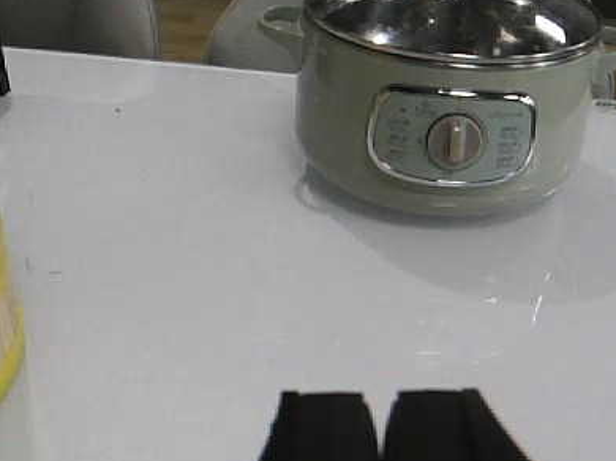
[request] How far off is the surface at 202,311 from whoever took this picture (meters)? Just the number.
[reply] 0.51
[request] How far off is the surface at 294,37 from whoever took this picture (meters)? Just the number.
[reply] 0.60
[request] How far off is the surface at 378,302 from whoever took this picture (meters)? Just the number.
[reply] 0.52
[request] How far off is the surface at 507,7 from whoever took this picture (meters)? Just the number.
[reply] 0.60
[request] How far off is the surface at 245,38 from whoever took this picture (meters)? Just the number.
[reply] 0.91
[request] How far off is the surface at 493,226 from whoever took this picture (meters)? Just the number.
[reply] 0.61
